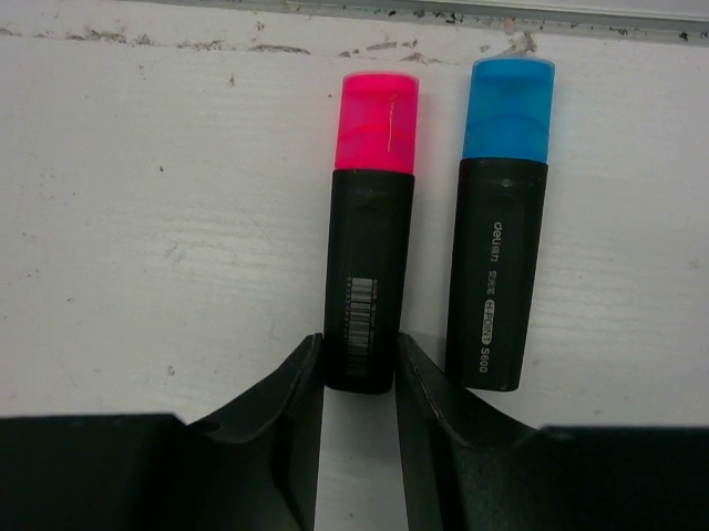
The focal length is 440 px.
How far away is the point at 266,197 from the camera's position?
0.161 metres

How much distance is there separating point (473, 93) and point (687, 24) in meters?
0.083

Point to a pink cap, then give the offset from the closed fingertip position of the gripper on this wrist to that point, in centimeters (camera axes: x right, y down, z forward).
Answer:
(378, 122), offset (0.6, -6.5, -1.2)

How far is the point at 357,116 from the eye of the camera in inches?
5.47

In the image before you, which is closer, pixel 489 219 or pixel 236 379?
pixel 489 219

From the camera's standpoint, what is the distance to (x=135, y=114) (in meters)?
0.169

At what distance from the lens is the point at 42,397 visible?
0.562 feet

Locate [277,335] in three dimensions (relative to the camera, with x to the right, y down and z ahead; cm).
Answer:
(-3.1, 2.3, 16.0)

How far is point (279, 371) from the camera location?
0.346 ft

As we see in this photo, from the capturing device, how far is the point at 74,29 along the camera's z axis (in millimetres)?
173

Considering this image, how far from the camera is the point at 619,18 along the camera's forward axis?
154mm

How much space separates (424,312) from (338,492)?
2.84 inches

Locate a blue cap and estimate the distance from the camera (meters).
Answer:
(507,108), 0.135 meters

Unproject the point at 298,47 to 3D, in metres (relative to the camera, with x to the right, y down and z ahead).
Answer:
(-0.024, -0.084, 0.160)

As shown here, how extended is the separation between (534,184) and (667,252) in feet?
0.175

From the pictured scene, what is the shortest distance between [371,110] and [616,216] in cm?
8.9

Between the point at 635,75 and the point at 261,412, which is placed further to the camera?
the point at 635,75

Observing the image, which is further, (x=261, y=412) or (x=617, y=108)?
(x=617, y=108)

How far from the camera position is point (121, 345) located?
16.7cm
